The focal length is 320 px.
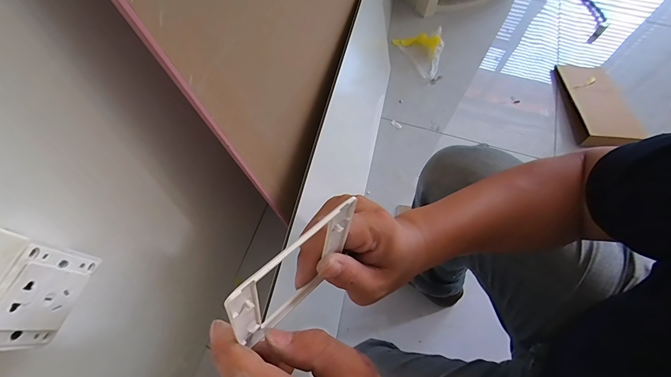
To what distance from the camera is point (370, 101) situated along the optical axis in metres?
0.977

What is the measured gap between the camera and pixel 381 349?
1.874 ft

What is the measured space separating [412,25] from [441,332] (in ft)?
3.055

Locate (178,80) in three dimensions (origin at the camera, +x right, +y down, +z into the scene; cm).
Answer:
(-15.6, -10.6, 31.5)

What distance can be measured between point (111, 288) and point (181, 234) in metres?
0.131

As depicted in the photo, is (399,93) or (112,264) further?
(399,93)

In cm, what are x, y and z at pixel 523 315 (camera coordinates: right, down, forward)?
(25.8, 17.3, 43.5)

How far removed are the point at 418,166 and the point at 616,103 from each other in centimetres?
58.9

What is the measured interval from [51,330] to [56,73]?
0.244 m

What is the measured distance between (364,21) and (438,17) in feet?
0.946

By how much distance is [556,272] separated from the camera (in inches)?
15.30

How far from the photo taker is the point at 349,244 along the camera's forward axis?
0.222 m

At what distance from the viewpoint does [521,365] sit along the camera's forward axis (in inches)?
17.06

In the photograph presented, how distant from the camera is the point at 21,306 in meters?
0.257

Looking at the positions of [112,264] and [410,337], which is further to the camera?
[410,337]

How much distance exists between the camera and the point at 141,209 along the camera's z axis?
0.424m

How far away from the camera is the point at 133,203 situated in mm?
407

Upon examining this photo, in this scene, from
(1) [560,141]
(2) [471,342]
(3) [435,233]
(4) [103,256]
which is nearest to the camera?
(3) [435,233]

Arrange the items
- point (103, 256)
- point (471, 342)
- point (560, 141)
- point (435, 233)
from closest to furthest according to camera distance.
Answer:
point (435, 233)
point (103, 256)
point (471, 342)
point (560, 141)

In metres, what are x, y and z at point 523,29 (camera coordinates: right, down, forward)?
(0.632, -0.534, 1.070)

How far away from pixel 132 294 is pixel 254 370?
0.412 m

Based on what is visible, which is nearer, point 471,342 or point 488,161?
point 488,161

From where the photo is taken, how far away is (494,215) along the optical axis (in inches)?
12.34
